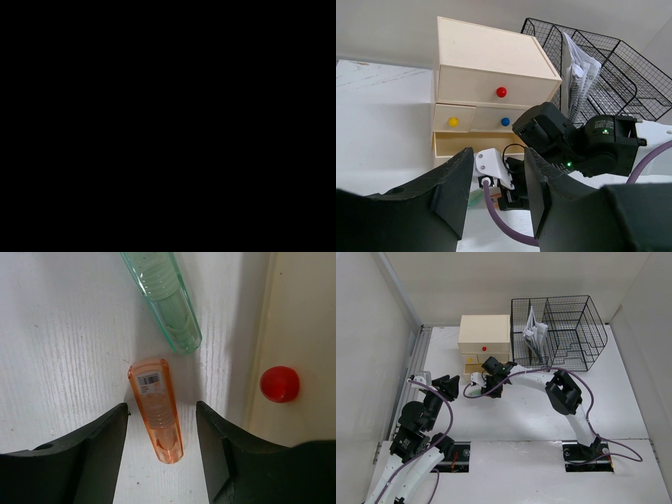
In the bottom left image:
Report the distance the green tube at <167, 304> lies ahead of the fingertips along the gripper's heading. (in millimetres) Roughly 27 mm.
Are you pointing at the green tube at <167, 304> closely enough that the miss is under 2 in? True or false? False.
